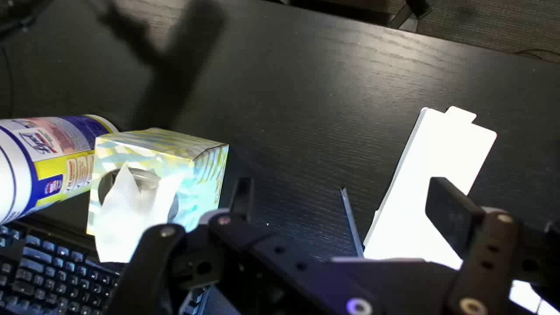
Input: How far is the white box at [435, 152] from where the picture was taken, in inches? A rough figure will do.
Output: About 17 inches.
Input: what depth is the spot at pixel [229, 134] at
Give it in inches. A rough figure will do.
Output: I'd estimate 18 inches.
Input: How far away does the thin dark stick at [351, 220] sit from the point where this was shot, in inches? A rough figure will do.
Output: I'd estimate 18 inches.
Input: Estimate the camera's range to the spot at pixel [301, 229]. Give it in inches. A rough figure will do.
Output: Its depth is about 19 inches.
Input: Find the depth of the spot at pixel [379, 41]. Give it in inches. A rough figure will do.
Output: It's roughly 16 inches from the lens.
